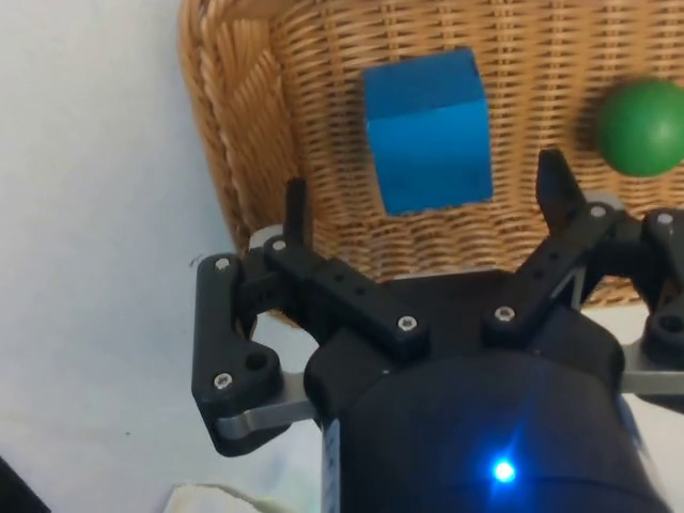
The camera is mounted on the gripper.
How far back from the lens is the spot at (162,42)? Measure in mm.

307 mm, roughly.

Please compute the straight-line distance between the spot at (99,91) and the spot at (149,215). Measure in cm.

That's roughly 7.9 cm.

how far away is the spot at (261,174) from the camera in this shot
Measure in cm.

It's 30.3 cm away.

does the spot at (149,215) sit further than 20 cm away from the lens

Yep

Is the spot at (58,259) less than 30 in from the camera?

Yep

